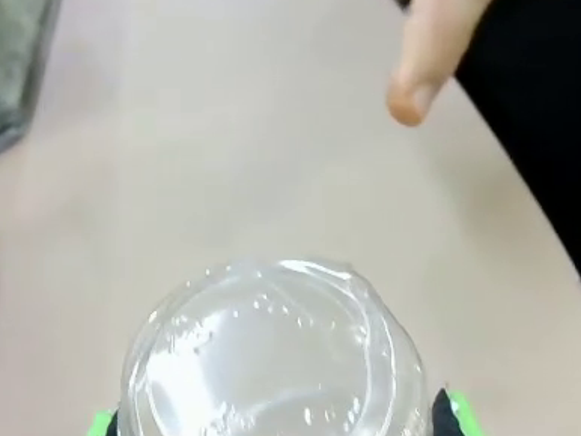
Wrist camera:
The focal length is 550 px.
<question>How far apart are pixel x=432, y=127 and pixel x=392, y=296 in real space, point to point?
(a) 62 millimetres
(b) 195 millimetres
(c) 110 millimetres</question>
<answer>(c)</answer>
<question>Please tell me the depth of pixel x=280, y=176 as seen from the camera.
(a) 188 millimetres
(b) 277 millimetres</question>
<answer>(b)</answer>
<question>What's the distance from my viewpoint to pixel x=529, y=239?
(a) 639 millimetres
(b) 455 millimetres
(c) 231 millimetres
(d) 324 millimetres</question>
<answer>(c)</answer>
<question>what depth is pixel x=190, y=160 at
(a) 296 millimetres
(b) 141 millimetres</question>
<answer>(a)</answer>
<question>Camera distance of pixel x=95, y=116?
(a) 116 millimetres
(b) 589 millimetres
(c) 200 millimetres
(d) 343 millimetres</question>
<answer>(d)</answer>
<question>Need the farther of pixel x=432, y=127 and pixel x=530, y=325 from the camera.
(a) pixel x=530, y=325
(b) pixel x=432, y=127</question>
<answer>(b)</answer>
